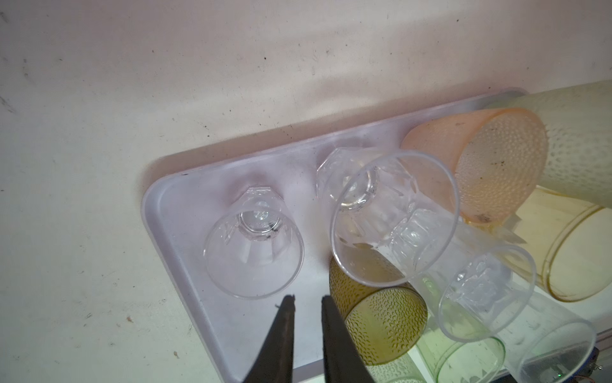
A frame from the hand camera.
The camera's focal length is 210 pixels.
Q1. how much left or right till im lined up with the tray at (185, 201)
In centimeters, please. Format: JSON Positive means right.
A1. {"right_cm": -10.5}

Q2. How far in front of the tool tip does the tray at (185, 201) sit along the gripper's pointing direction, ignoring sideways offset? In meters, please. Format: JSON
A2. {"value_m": 0.105}

